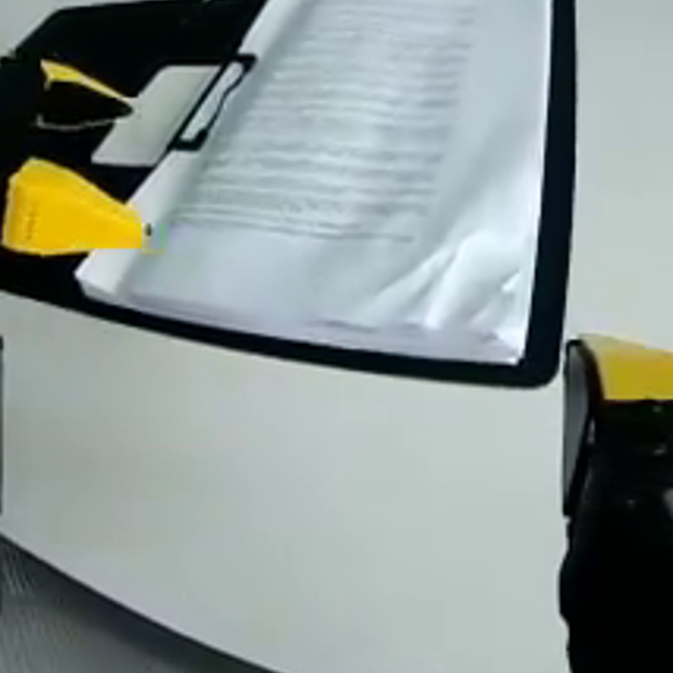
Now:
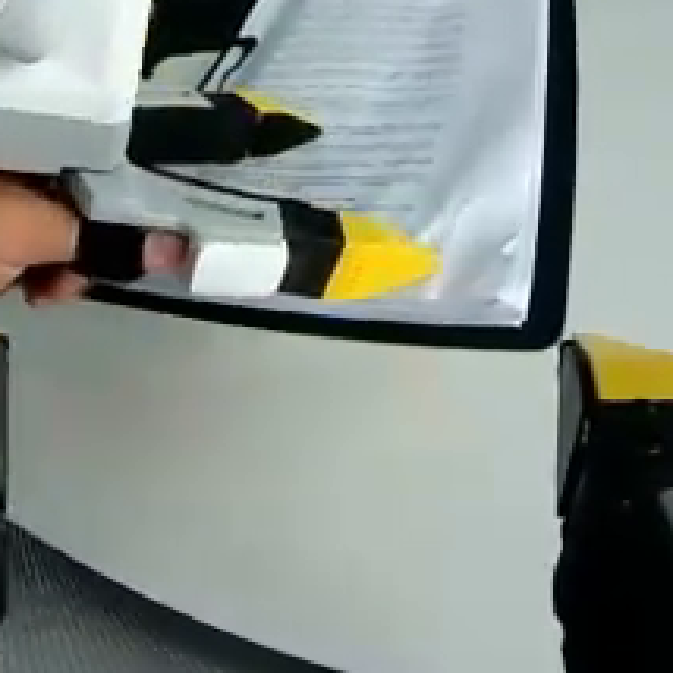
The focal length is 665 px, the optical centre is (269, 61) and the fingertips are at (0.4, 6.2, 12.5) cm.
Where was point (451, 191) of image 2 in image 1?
[452, 223]
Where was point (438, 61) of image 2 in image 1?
[440, 90]
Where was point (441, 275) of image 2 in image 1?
[440, 308]
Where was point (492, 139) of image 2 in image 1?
[493, 173]
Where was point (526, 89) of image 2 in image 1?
[527, 123]
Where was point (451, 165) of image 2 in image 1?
[452, 196]
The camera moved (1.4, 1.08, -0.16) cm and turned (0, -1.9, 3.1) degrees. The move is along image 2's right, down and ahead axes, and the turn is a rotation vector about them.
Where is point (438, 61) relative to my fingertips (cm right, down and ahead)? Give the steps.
Match in image 1: (440, 90)
Lens distortion: small
With the camera's turn undone = (440, 90) rotated by (0, 1.9, -3.1) degrees = (465, 80)
Parallax in x = 465 - 438 = 27 px
Pixels from centre = 465 - 269 = 196 px
Depth = (focal length · move right - pixels from centre · move ahead) / parallax = (665 · 1.4 - 196 · (-0.16)) / 27 = (931 - (-31.36)) / 27 = 962.36 / 27 = 35.6 cm
Right of the camera ≈ 9.3 cm
Down from the camera ≈ 0.0 cm
From the fingertips = (right, down, depth) - fingertips = (9.3, 0.0, 35.6) - (0.4, 6.2, 12.5) = (8.9, -6.2, 23.1) cm
Would closing now pinch that exact spot? no
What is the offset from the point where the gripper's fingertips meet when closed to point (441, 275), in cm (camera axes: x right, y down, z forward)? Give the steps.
Match in image 1: (440, 308)
Lens distortion: too large to triangulate
Estimated depth ≈ 23.7 cm
Right of the camera ≈ 6.5 cm
Down from the camera ≈ 8.1 cm
From the fingertips = (right, down, depth) - fingertips = (6.5, 8.1, 23.7) - (0.4, 6.2, 12.5) = (6.1, 1.9, 11.2) cm
Would closing now pinch that exact spot? no
